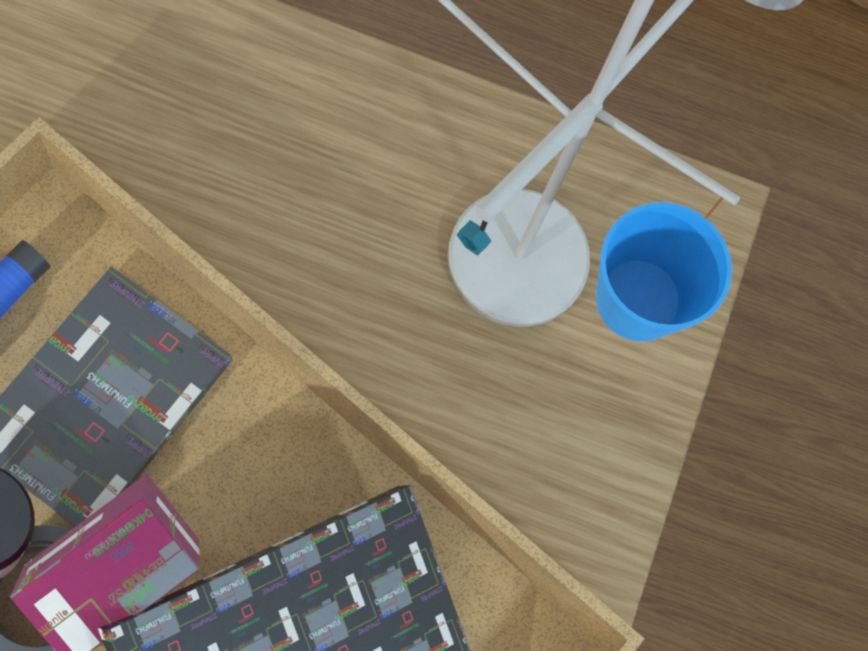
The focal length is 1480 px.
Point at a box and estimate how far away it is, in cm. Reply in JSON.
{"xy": [107, 568], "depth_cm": 97.1}
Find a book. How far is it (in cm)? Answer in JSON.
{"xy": [103, 397], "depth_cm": 113.3}
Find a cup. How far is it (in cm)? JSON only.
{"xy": [661, 271], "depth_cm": 99.2}
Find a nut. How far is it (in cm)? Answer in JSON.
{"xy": [474, 238], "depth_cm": 92.6}
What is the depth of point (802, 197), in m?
2.227
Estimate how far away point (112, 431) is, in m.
1.126
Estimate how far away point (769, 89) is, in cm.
227.1
